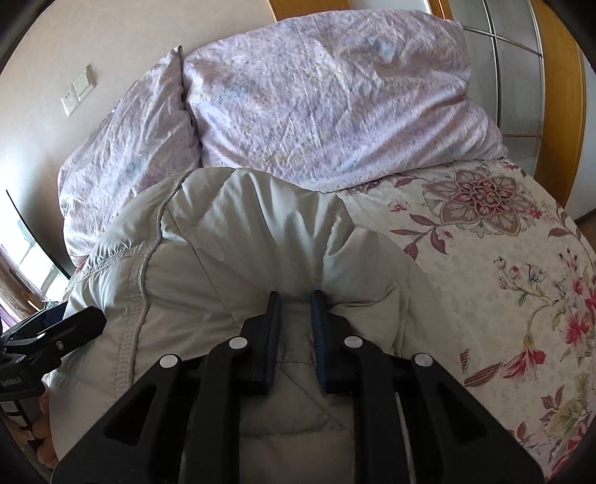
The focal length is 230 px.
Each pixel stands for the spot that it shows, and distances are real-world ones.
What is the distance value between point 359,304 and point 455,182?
0.295 meters

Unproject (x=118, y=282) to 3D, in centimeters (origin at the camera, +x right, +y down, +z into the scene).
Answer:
(-10.2, 2.2, 10.0)

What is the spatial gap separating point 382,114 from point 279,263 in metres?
0.293

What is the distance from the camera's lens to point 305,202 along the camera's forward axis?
0.119 metres

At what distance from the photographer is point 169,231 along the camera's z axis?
0.394 feet

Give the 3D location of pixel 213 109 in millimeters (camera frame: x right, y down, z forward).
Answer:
(-142, -224, 322)

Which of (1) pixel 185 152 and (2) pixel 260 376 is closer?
(2) pixel 260 376

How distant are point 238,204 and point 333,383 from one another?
0.333 feet

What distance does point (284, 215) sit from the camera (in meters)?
0.117

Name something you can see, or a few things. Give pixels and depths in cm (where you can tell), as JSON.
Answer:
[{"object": "floral bedspread", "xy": [503, 268]}, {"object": "wall socket", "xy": [72, 96]}, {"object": "jacket", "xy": [238, 231], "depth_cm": 12.0}]

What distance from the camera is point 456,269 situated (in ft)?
0.624

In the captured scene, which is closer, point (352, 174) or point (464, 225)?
point (464, 225)

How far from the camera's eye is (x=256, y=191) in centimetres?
13.0

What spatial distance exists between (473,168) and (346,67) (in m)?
0.264

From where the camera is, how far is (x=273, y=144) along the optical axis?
1.108ft

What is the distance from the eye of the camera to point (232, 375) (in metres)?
0.061

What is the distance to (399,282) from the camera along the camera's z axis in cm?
11.7

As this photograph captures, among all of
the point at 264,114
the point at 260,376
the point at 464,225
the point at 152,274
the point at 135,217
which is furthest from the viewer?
the point at 264,114
